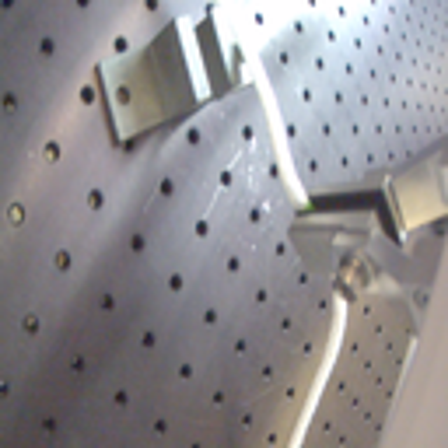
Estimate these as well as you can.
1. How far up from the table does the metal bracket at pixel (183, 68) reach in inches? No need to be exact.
roughly 1 inch
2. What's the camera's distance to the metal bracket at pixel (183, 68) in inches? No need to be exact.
roughly 6 inches
